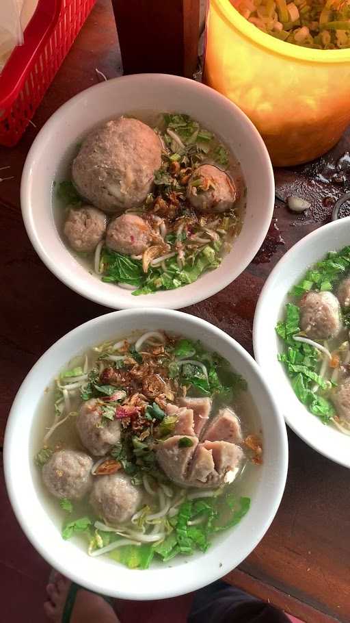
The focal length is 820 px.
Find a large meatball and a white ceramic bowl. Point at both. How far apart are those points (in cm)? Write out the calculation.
Large meatball: at (117, 164), depth ≈ 55.1 cm
White ceramic bowl: at (180, 565), depth ≈ 52.2 cm
Gap across the image ≈ 26.2 cm
Depth gap = 55.1 − 52.2 = 2.9 cm
Straight-line distance = √(gap across the image² + depth gap²) = √(26.2² + 2.9²) = 26.4 cm
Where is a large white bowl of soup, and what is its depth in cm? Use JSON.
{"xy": [145, 454], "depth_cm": 53.7}
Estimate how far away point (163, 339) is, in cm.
55.1
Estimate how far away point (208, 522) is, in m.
0.538
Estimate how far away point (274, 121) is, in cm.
57.4
